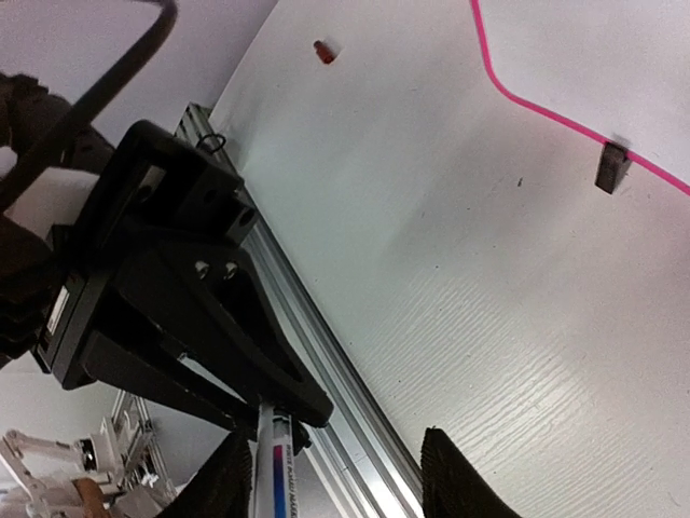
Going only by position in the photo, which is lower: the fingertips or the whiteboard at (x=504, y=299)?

The fingertips

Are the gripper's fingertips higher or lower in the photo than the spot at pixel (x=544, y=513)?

Higher

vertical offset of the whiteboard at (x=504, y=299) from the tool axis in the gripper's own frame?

4.1 centimeters down

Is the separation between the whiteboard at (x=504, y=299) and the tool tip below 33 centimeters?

Yes

